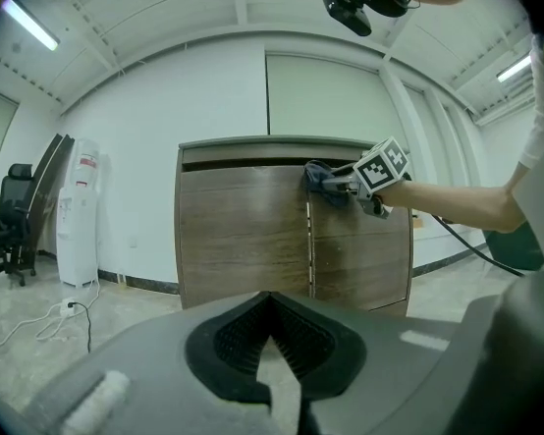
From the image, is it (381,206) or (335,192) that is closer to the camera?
(381,206)

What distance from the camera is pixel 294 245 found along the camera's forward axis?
382 mm

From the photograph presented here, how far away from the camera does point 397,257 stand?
1.274 ft

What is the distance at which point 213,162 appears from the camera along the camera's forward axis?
0.385 metres

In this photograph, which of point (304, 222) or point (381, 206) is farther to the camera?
point (304, 222)

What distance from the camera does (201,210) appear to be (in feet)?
1.221

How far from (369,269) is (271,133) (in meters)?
1.207

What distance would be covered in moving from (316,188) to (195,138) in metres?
0.982

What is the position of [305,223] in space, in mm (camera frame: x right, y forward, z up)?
(90, 388, -15)

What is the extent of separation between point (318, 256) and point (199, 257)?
1.050 ft

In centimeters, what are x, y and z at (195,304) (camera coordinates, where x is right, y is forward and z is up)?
(-21.6, 35.3, -25.0)

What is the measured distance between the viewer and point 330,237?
15.17 inches

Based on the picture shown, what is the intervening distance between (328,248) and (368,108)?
5.596 feet

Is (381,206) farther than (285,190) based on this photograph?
No

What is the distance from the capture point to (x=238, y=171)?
0.387 m

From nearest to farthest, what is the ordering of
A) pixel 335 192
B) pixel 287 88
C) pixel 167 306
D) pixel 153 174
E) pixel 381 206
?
pixel 381 206, pixel 335 192, pixel 167 306, pixel 153 174, pixel 287 88

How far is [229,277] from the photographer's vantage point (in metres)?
0.366

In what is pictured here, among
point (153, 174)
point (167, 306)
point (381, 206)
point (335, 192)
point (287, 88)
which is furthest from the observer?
point (287, 88)

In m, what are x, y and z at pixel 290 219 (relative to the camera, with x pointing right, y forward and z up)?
(0.048, 0.386, -0.005)

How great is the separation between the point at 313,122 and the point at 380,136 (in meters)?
0.701

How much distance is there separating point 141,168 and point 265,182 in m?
1.141

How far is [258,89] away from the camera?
3.179 feet

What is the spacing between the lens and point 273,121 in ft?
3.830
